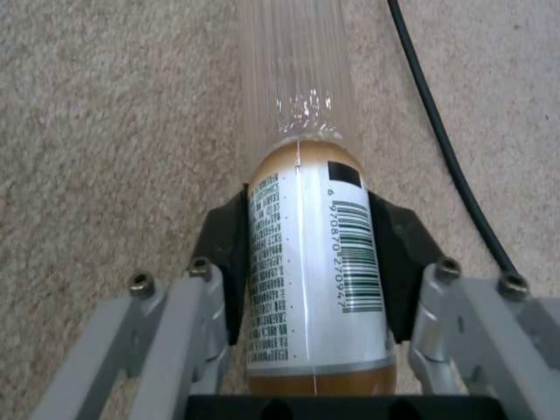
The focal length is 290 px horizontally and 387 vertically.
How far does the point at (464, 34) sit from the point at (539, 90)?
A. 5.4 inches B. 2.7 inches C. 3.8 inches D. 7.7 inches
B
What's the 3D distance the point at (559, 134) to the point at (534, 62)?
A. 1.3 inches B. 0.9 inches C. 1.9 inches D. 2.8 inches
C
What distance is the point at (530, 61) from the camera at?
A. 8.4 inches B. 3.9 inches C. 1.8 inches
A
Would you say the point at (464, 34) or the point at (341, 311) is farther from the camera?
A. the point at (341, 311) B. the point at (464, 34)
B
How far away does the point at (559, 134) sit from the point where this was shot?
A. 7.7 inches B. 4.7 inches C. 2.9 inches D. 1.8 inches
A
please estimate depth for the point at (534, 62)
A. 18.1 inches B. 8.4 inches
B
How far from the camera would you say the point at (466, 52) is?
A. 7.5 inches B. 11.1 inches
A
